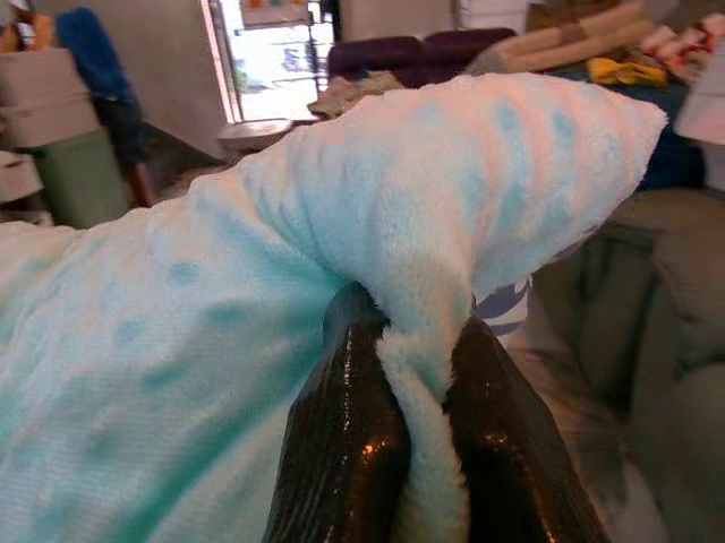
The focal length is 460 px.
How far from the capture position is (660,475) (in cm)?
86.5

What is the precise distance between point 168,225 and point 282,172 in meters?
0.037

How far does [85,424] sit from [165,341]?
0.022 metres

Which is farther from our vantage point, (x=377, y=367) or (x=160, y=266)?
(x=160, y=266)

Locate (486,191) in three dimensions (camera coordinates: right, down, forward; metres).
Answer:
(0.025, -0.015, 0.091)

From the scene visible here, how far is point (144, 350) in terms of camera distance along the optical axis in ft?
0.322

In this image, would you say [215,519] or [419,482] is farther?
[215,519]

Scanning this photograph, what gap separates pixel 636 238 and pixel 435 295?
1.054 m

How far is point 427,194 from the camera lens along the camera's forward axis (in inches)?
3.17

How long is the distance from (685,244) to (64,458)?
39.58 inches

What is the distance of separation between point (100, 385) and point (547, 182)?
0.104m

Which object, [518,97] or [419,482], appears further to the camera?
[518,97]

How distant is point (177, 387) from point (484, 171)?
77 millimetres

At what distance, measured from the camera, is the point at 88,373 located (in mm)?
96

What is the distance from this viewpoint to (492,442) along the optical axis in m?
0.057

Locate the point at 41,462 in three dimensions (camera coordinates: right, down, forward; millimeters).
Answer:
(-65, 39, 93)

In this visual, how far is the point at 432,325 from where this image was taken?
65 mm

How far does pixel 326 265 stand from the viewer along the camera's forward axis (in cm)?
10.2

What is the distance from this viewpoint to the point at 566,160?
0.103m

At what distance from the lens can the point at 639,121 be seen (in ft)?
0.392

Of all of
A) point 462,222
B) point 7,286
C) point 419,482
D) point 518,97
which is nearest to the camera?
point 419,482

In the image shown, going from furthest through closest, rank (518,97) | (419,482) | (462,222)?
(518,97) → (462,222) → (419,482)

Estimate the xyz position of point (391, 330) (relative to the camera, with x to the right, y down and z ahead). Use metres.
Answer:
(0.004, 0.009, 0.067)
